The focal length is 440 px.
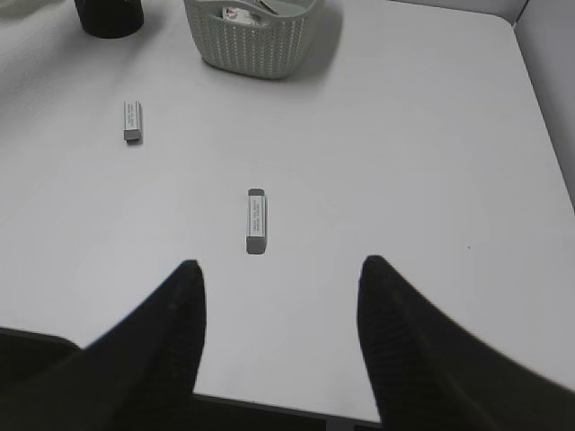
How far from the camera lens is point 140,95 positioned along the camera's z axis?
1.619 feet

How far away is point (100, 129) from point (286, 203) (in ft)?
0.691

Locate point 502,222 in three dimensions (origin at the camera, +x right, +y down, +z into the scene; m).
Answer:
(0.202, 0.022, 0.421)

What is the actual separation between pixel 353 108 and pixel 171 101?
0.205 meters

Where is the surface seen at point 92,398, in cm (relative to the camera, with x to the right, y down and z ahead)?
(-2.7, 2.8, 6.2)

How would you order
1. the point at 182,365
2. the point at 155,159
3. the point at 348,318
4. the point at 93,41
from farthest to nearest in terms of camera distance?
the point at 93,41
the point at 155,159
the point at 348,318
the point at 182,365

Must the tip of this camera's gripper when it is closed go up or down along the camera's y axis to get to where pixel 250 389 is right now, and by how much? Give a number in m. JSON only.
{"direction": "down", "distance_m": 0.110}

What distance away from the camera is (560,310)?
1.216ft

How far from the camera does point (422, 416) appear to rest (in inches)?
2.96

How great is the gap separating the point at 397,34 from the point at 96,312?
1.628 ft

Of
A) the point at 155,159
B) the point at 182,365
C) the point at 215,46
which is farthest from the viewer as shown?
the point at 215,46

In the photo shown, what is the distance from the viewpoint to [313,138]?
1.548 ft

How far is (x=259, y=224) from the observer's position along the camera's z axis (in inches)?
15.33

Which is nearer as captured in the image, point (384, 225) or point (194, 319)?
point (194, 319)

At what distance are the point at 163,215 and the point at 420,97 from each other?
326 mm

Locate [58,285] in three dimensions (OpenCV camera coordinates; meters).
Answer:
(-0.183, 0.068, 0.354)

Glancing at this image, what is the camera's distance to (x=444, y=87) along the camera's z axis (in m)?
0.537

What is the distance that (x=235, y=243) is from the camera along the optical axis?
38.7cm

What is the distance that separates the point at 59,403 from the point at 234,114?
1.454ft

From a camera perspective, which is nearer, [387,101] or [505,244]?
[505,244]

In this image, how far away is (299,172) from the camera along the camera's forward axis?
0.441 metres

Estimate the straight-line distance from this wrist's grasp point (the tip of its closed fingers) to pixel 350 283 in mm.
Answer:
259

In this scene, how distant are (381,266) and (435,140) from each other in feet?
1.319

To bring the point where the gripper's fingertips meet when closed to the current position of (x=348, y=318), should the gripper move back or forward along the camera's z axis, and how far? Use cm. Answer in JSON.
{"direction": "forward", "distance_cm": 23.1}

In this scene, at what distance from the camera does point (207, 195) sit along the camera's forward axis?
41.6 cm

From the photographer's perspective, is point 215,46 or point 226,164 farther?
point 215,46

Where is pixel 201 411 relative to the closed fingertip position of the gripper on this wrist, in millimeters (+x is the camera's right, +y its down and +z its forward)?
(-60, 122, 186)
